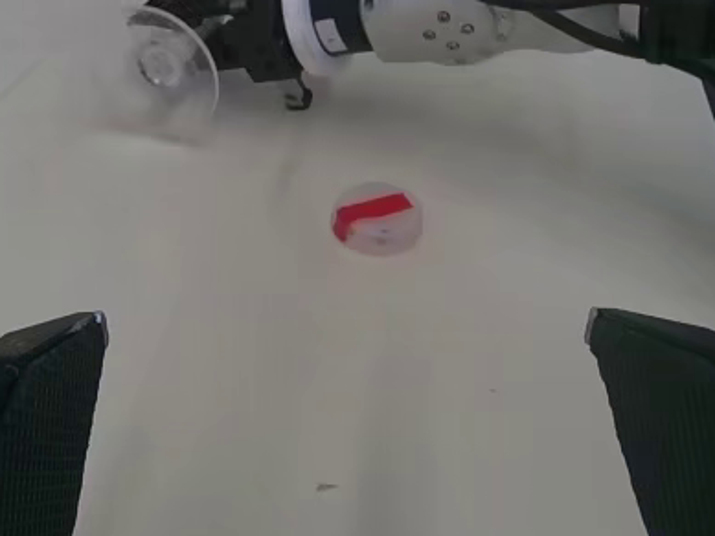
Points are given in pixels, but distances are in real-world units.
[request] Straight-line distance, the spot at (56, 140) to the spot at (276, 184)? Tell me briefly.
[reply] About 11.7 cm, straight-line.
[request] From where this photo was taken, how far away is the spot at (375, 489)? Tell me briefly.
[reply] About 24.2 cm.
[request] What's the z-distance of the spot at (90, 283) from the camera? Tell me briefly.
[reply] The depth is 29.5 cm.
